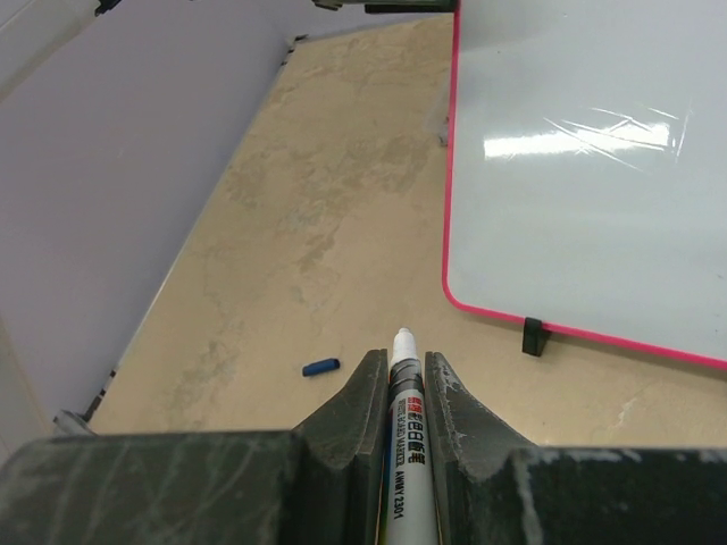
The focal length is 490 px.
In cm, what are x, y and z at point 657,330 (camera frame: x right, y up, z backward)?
(20.2, -4.0, -31.8)

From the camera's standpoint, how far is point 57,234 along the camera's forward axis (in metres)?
0.74

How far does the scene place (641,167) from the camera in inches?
12.30

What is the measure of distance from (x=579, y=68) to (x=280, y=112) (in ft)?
1.91

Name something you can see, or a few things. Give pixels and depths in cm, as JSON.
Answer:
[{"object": "marker", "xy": [402, 397], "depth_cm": 11.4}]

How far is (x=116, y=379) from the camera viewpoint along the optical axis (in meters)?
0.74

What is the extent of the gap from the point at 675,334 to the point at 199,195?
2.534 ft

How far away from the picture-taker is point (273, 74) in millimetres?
954

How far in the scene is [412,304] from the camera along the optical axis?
1.622ft

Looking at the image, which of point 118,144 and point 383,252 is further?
point 118,144

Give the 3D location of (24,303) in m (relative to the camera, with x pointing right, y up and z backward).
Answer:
(-0.460, -0.043, -0.719)

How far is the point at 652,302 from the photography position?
0.32 metres

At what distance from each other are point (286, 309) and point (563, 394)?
0.34m

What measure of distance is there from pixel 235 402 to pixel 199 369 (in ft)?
0.30

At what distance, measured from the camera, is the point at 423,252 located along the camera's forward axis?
0.52 metres

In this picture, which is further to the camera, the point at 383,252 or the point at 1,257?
the point at 1,257

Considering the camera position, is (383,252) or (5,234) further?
(5,234)

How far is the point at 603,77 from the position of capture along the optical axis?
321mm
